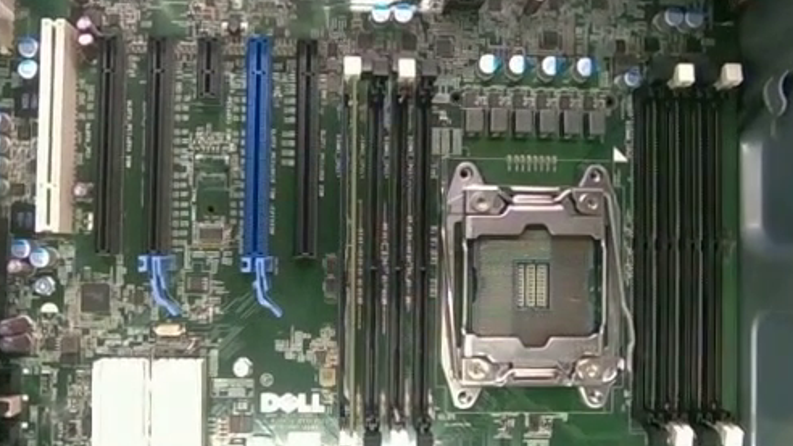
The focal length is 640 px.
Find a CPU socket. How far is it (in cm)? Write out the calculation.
Position in the image: (534, 303)
Edges: (531, 186), (533, 384)
Span in the image = √((533 - 531)² + (384 - 186)²) = 198 px
Physical span ≈ 8.3 cm
Depth = focal length × physical span / span in the image = 640 × 8.3 / 198 = 26.8 cm
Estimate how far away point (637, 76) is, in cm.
27.0
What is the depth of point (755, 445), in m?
0.26
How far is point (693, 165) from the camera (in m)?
0.27
